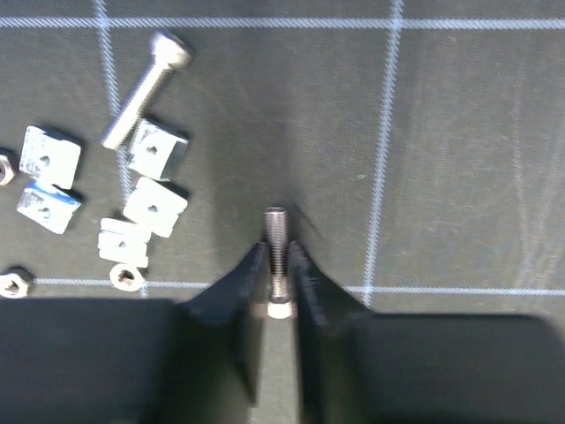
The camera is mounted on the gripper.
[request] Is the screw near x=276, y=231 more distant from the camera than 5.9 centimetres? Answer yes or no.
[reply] yes
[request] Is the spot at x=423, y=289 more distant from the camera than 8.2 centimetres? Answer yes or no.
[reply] yes
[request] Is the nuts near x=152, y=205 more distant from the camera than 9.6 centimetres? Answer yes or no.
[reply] yes
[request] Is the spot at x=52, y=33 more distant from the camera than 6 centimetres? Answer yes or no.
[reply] yes
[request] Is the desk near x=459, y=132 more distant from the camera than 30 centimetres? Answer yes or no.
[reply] no
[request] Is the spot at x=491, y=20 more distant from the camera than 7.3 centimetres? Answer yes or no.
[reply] yes
